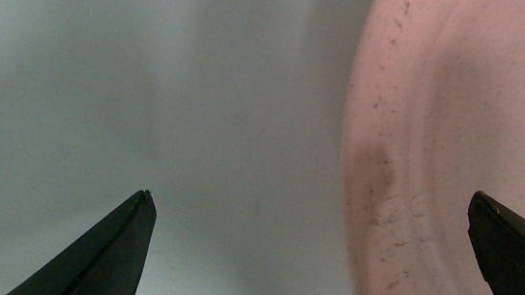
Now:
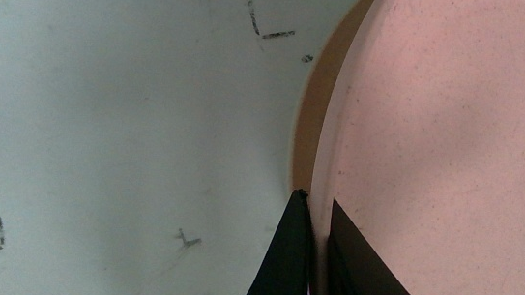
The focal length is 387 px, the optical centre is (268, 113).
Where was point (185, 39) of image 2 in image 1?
out of view
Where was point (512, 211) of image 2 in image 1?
out of view
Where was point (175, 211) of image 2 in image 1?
out of view
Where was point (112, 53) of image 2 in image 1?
out of view
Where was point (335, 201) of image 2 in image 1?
on the gripper
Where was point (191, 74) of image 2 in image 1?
out of view
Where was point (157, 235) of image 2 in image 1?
out of view
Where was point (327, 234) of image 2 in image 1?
on the gripper
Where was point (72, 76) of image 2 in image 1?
out of view
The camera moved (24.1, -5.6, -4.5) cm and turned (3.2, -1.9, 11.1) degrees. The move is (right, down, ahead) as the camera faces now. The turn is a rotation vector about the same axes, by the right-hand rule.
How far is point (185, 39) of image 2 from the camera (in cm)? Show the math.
In image 1: out of view, so can't triangulate
Depth: about 18.4 cm
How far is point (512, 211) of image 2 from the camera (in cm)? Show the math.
In image 1: out of view, so can't triangulate
Depth: about 14.7 cm
